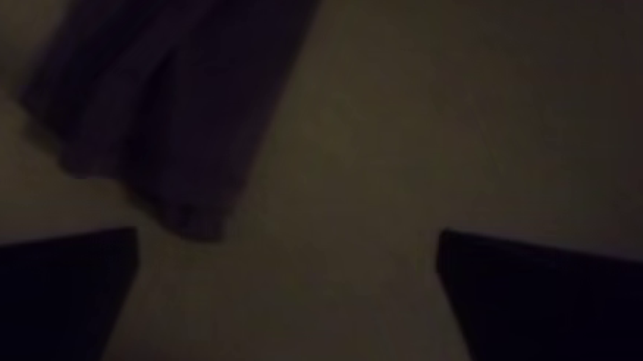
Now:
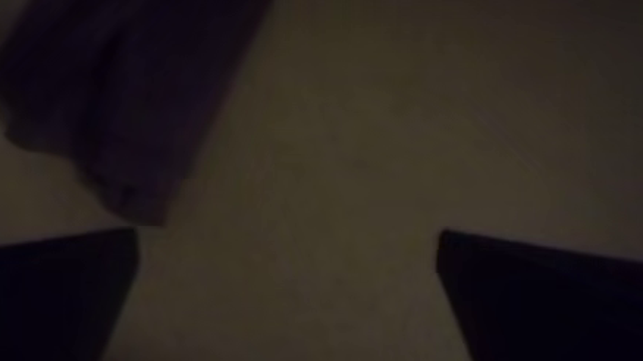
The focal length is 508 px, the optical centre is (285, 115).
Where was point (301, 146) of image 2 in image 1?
[350, 156]
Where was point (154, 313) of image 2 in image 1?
[214, 327]
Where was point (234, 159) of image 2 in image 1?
[286, 172]
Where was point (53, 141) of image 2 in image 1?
[102, 163]
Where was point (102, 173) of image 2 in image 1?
[159, 194]
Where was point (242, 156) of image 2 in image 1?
[294, 169]
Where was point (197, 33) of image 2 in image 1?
[244, 50]
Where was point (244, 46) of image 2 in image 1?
[289, 62]
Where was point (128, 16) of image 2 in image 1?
[175, 36]
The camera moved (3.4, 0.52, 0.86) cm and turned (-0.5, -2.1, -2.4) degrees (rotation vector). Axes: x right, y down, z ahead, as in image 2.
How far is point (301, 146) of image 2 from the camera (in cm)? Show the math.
Match in image 1: (350, 156)
Lens distortion: small
Without the rotation = (350, 156) rotated by (0.5, 2.1, 2.4) degrees = (367, 155)
Parallax in x = 367 - 301 = 66 px
Pixels from centre = 367 - 285 = 82 px
Depth = (focal length * move right - pixels from centre * move ahead) / parallax = (508 * 3.4 - 82 * 0.86) / 66 = (1727.2 - 70.52) / 66 = 1656.68 / 66 = 25.1 cm
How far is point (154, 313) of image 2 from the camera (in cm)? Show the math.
Match in image 1: (214, 327)
Lens distortion: too large to triangulate
Estimated depth: about 23.8 cm
